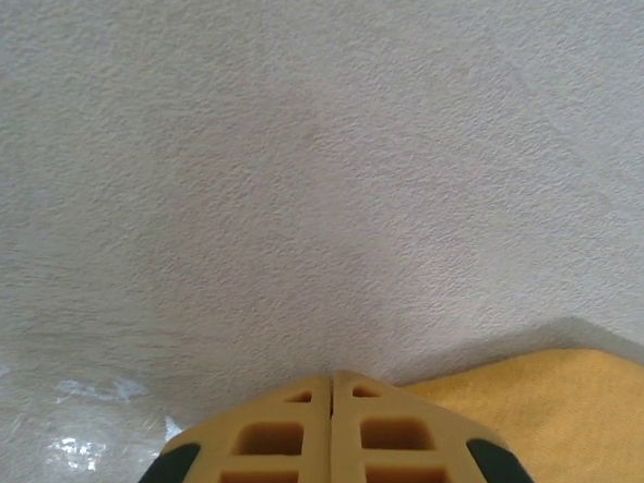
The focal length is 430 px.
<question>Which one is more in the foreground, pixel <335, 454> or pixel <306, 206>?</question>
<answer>Pixel <335, 454>.</answer>
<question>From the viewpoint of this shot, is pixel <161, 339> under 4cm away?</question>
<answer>No.</answer>
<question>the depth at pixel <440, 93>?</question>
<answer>8.6cm.</answer>
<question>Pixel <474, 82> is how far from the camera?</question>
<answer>8.6cm.</answer>
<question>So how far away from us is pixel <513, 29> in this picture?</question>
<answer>8.6cm.</answer>
